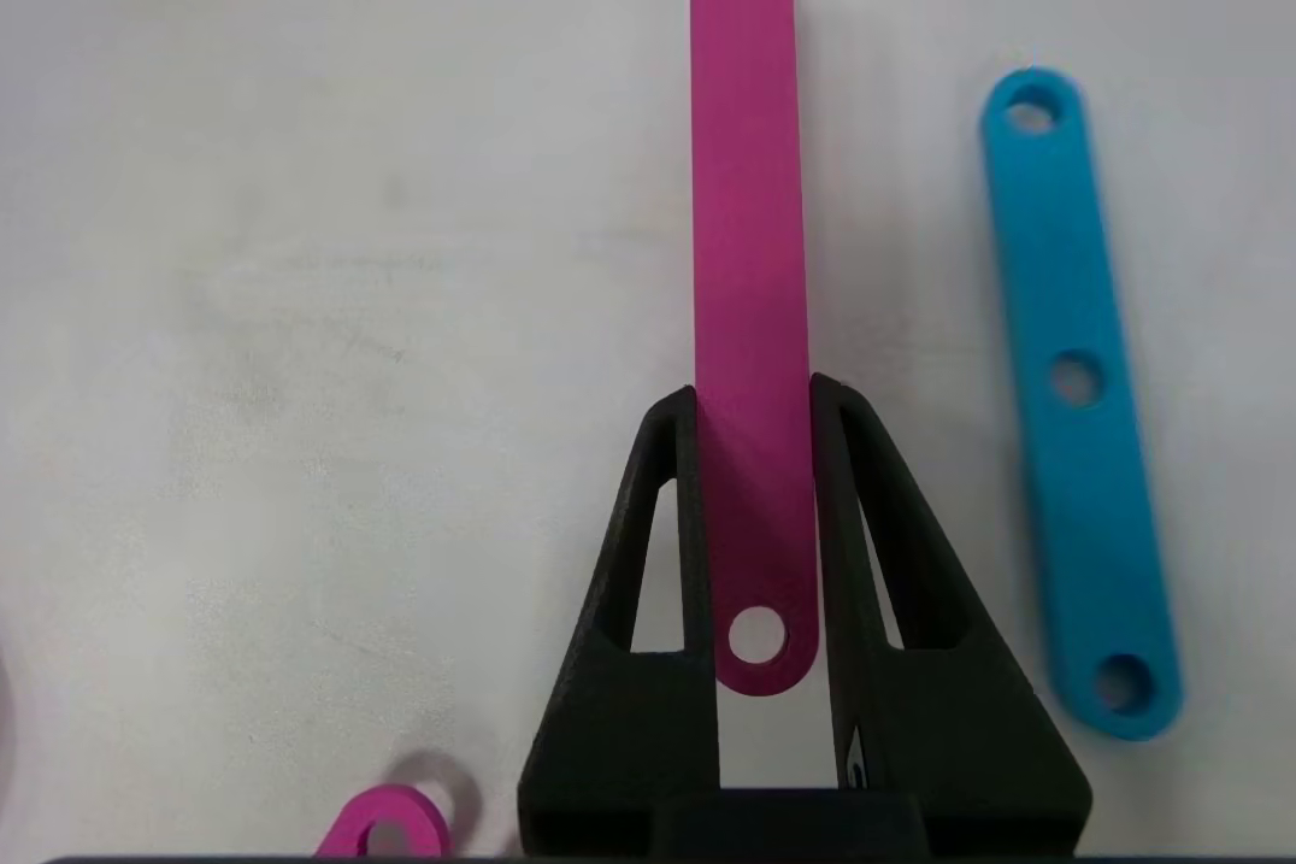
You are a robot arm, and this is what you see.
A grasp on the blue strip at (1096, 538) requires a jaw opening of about 1.8 centimeters.
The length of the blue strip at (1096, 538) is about 11.5 centimeters.
